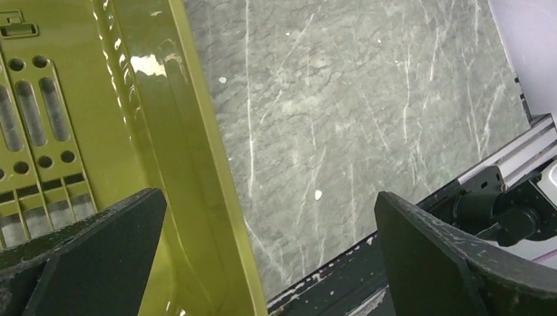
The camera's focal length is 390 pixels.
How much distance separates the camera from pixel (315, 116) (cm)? 44.3 centimeters.
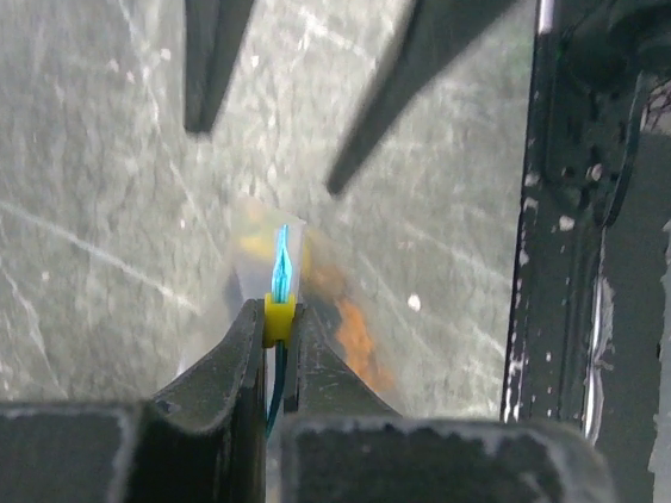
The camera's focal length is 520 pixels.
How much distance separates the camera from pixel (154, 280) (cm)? 37.4 centimeters.
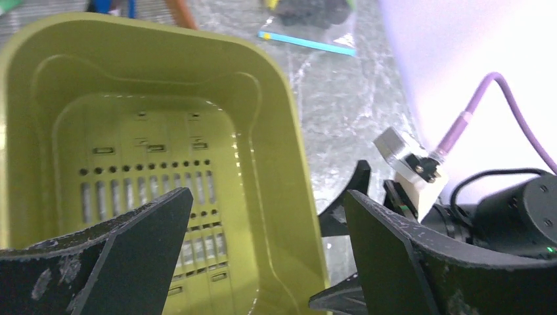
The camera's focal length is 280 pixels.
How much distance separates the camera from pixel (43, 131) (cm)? 31.2 centimeters.
